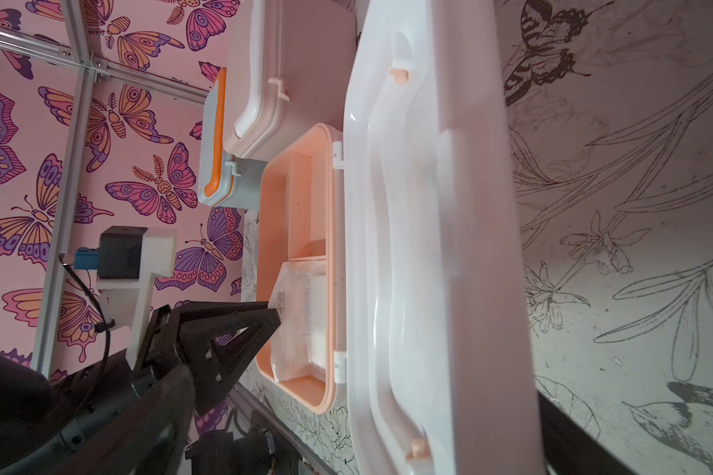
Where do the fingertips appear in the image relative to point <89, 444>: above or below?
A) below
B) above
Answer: B) above
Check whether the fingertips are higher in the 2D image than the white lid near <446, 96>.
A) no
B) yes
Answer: A) no
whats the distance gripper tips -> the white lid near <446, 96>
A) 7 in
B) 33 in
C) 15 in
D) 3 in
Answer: D) 3 in
